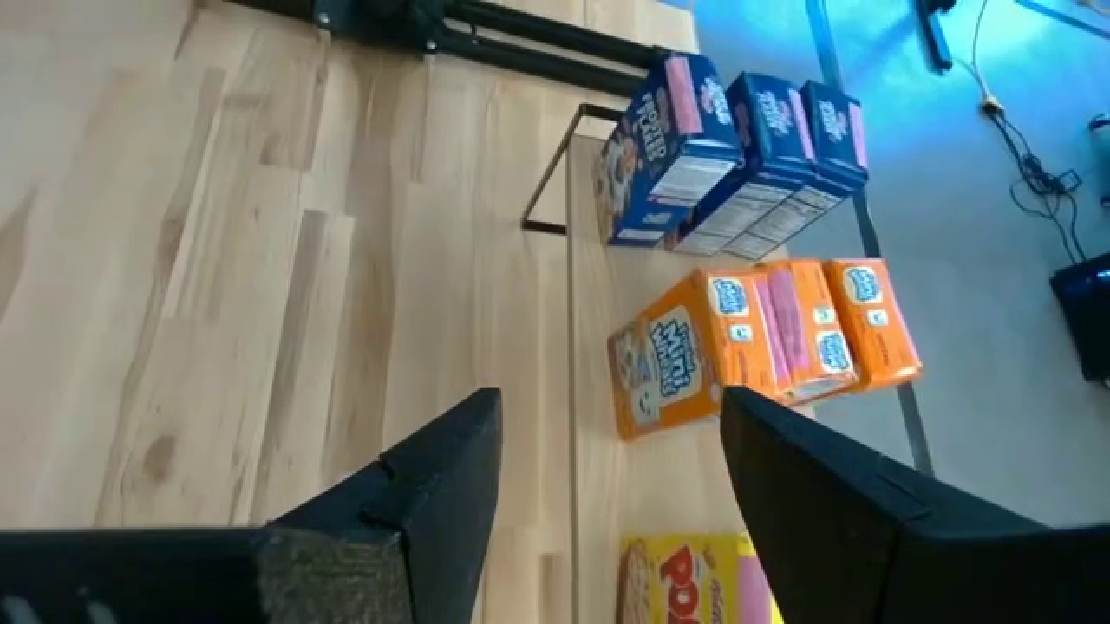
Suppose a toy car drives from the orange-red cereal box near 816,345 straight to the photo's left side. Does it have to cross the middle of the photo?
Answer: yes
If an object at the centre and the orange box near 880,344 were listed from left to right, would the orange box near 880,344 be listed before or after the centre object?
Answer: after
